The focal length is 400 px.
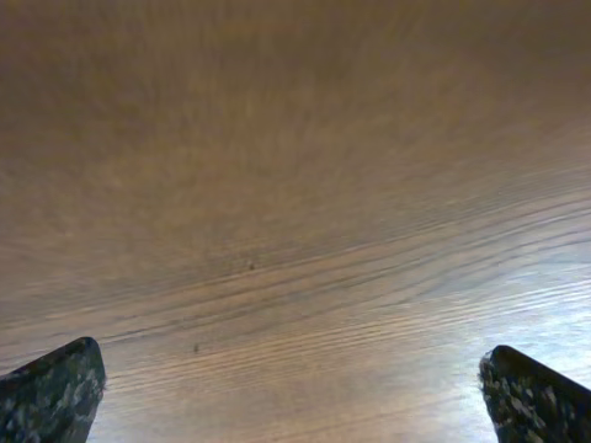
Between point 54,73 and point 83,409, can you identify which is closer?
point 83,409

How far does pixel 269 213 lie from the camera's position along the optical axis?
0.202 metres

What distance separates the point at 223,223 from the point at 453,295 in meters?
0.129

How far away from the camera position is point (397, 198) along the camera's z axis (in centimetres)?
20.8

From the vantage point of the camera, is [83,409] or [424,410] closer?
[83,409]

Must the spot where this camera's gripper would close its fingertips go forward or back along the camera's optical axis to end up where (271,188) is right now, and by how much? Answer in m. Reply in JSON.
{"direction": "forward", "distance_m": 0.106}

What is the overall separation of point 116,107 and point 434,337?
7.92 inches

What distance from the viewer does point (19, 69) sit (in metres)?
0.185

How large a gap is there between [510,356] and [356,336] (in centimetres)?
13.0

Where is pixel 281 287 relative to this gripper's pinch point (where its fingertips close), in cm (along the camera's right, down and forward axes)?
(-0.8, 0.0, 11.1)

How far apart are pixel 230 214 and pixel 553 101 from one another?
0.601ft

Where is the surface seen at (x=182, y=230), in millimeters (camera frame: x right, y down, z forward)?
(-56, 5, 199)

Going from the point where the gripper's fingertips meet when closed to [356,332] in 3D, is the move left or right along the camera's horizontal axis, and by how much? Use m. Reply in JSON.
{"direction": "right", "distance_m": 0.032}

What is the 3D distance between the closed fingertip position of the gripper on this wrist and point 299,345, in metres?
0.118

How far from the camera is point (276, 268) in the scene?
20.5 centimetres

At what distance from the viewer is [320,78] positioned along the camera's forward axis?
0.653 ft

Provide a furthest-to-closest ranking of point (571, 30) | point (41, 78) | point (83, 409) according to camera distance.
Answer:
point (571, 30) > point (41, 78) > point (83, 409)

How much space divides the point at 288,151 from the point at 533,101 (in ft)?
0.444

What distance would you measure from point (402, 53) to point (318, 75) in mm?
45

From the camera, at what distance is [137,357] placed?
0.201 meters

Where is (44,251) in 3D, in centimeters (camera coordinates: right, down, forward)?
(-12.0, 1.5, 19.3)

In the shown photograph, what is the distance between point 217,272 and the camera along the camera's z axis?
202 millimetres

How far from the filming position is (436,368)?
21.8 centimetres

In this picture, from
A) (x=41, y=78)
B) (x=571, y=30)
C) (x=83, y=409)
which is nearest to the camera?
(x=83, y=409)

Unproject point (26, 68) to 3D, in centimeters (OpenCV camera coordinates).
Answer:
(-12.4, -7.1, 18.5)

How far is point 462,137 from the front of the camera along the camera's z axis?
20.9 cm
